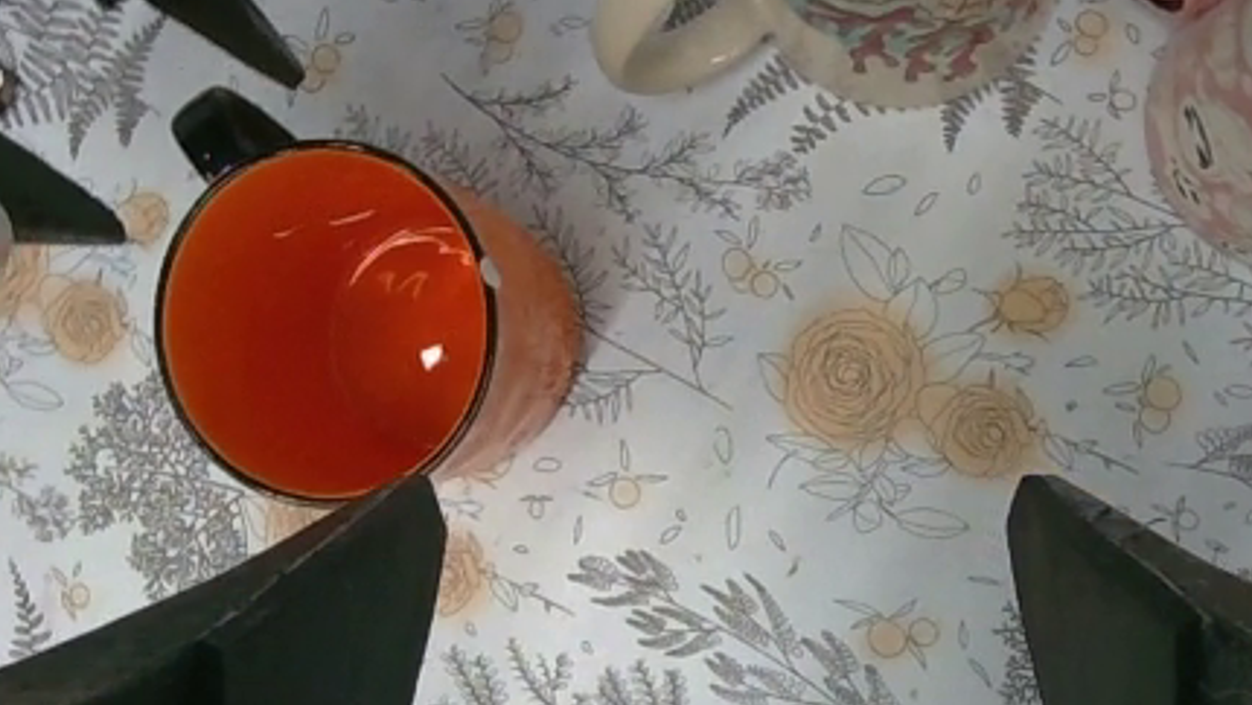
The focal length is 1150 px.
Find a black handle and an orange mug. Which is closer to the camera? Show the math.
Black handle: pixel (225, 132), depth ≈ 29.2 cm
Orange mug: pixel (365, 333), depth ≈ 35.2 cm
Depths: 29.2 < 35.2
Answer: black handle
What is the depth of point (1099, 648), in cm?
11.5
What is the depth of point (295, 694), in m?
0.10
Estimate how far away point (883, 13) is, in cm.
26.8
